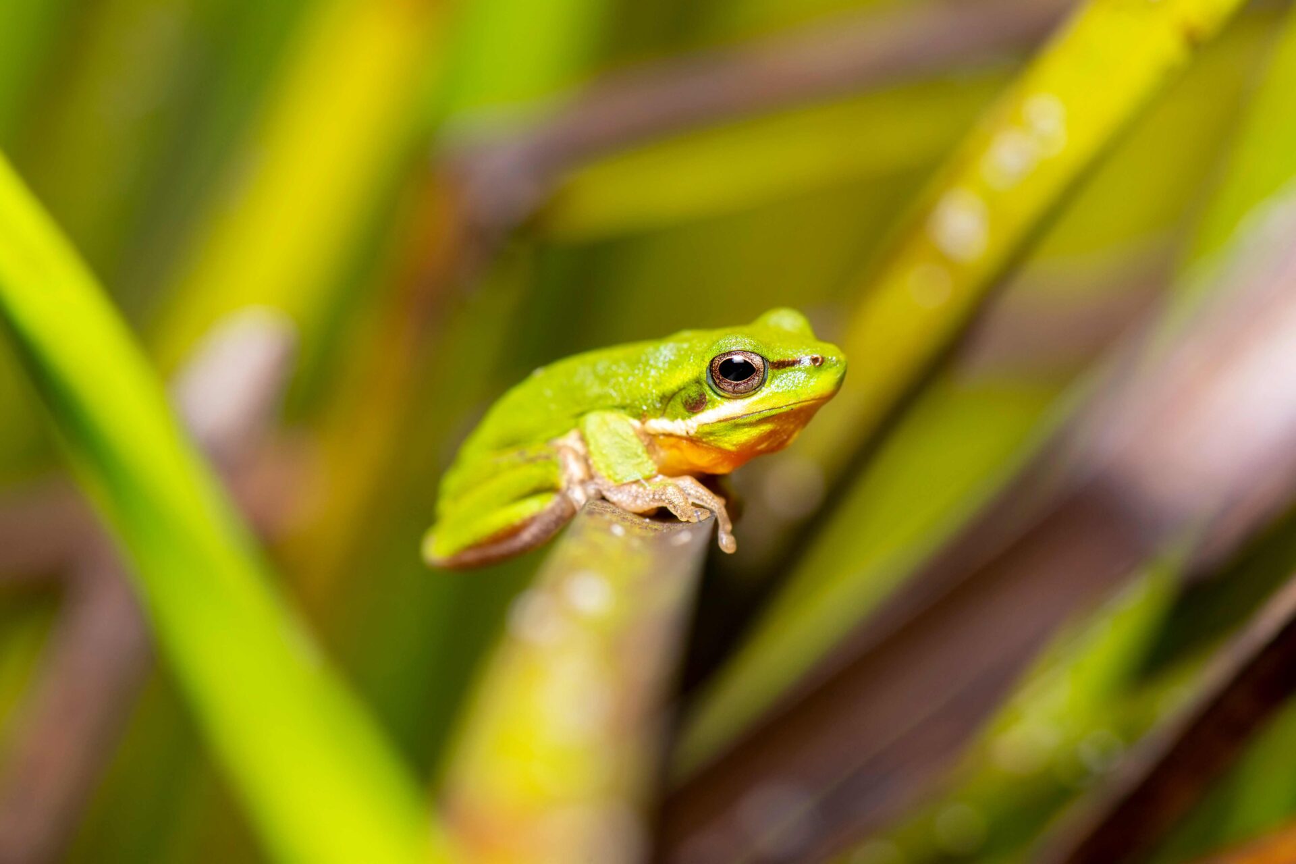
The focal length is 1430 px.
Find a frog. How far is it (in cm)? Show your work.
Position in the image: (629, 433)
Edge pixels: (422, 542), (839, 352)
Span in the image = sqrt((839 - 422)**2 + (542 - 352)**2) = 458 px
Physical span ~ 2.6 cm
Distance = focal length * physical span / span in the image = 1430 * 2.6 / 458 = 8.1 cm
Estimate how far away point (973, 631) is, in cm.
8.4
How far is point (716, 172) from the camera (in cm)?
11.1
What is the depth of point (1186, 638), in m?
0.082
